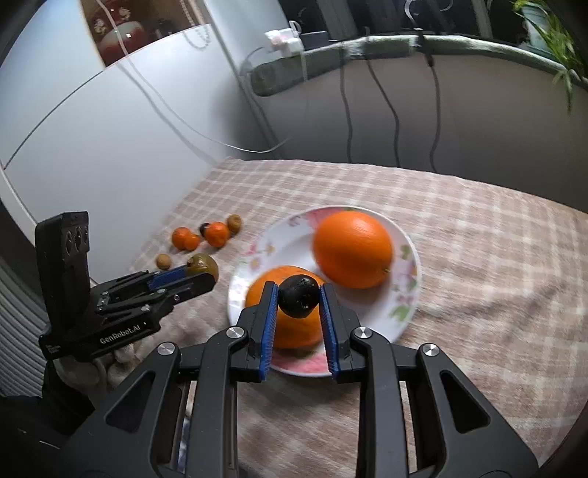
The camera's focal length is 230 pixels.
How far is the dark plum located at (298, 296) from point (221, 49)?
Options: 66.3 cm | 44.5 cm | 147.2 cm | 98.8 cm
66.3 cm
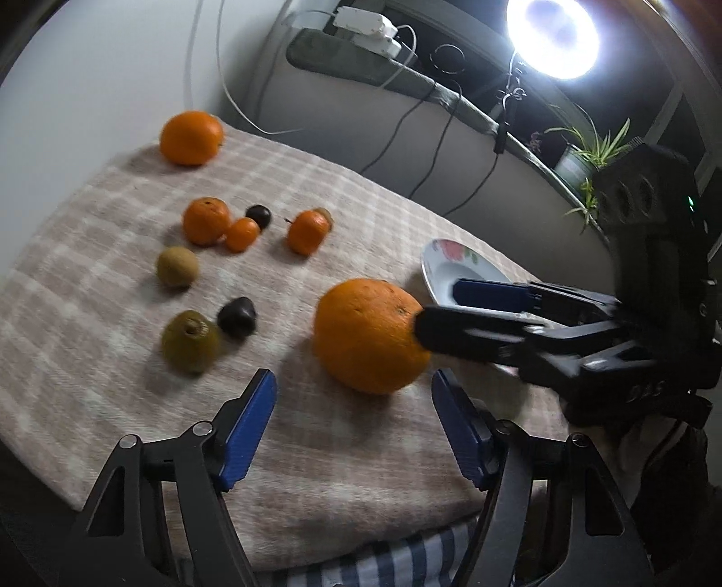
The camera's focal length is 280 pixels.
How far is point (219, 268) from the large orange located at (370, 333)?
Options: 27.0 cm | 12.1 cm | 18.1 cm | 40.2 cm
12.1 cm
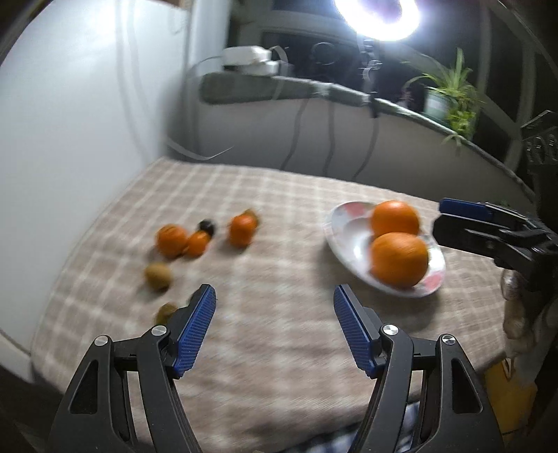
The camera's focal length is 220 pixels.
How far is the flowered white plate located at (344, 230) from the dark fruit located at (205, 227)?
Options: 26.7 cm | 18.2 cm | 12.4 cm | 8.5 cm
18.2 cm
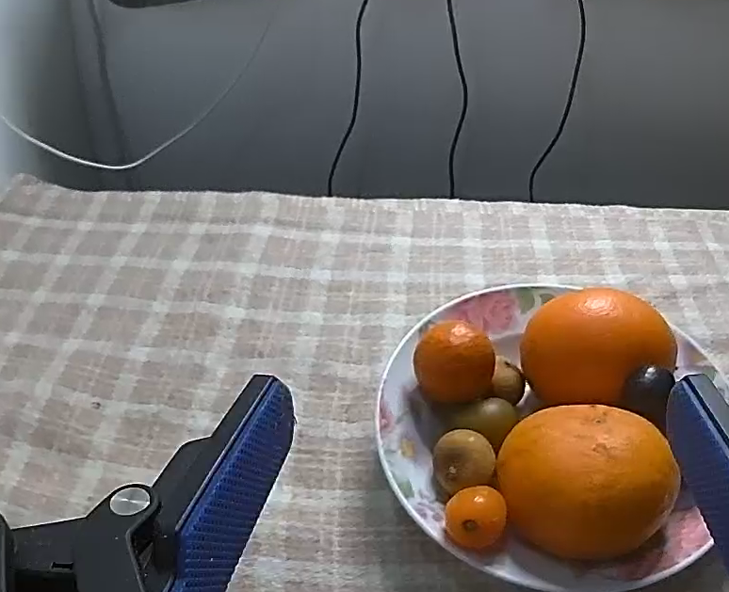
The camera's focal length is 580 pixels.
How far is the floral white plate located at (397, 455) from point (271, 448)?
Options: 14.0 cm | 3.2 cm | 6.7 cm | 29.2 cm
14.0 cm
